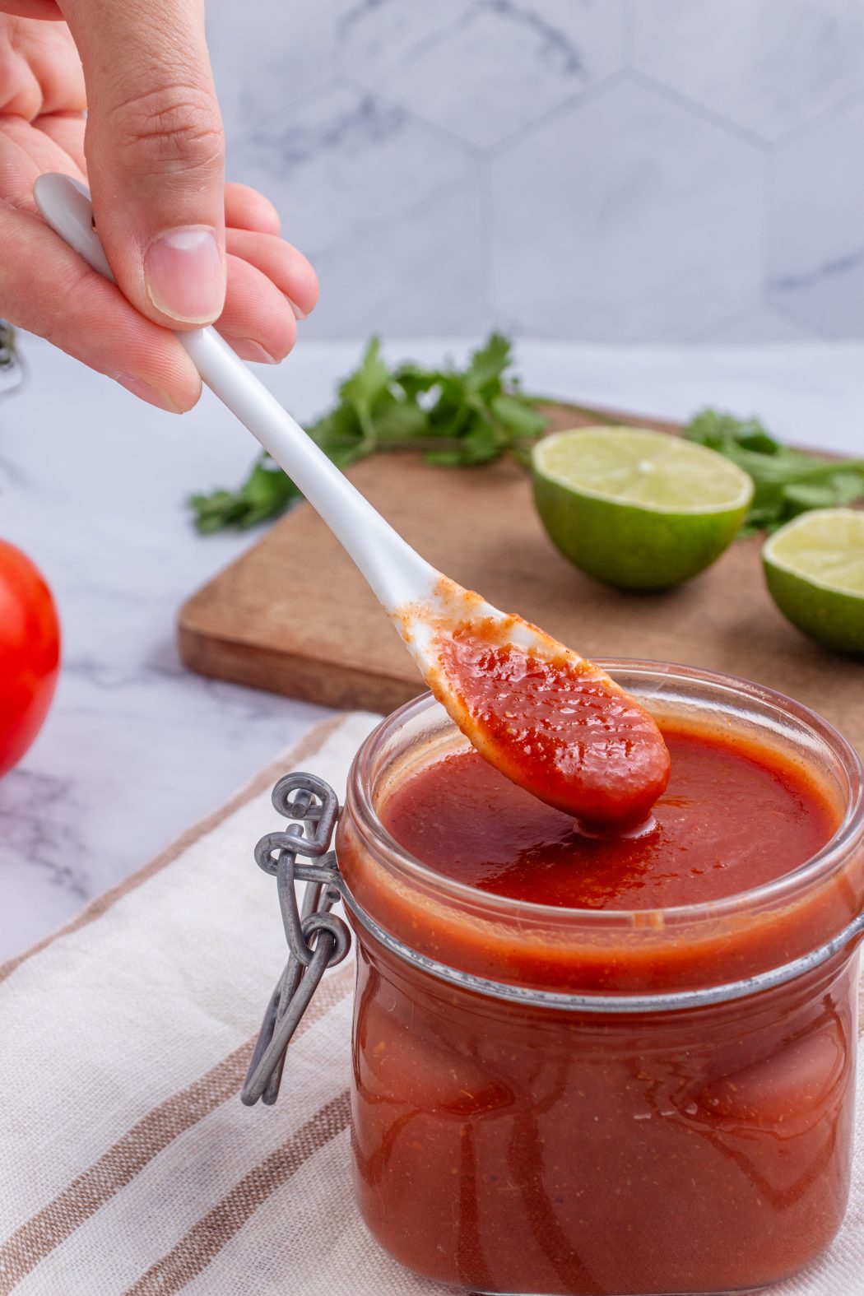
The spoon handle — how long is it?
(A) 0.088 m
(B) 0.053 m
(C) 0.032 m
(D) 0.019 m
A
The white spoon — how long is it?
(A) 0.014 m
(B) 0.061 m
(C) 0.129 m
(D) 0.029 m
C
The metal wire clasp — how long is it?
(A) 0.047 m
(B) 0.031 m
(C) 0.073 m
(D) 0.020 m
A
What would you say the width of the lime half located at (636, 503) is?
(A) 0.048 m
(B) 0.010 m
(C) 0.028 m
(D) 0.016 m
A
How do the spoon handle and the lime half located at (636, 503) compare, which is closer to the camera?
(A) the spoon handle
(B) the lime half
A
